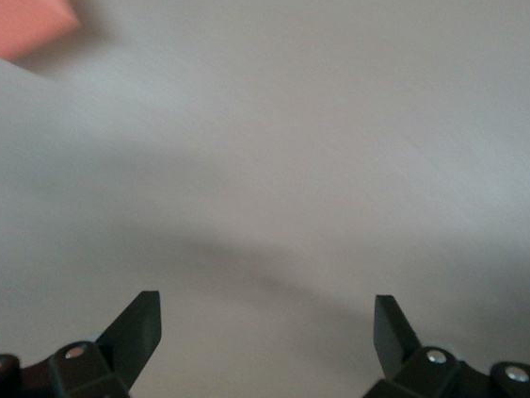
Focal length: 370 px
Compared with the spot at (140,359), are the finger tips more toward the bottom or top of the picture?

top

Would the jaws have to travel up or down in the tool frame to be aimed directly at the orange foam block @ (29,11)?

up

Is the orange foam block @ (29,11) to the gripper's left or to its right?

left

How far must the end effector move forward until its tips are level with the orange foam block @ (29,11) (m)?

0.078

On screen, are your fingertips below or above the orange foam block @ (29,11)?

below

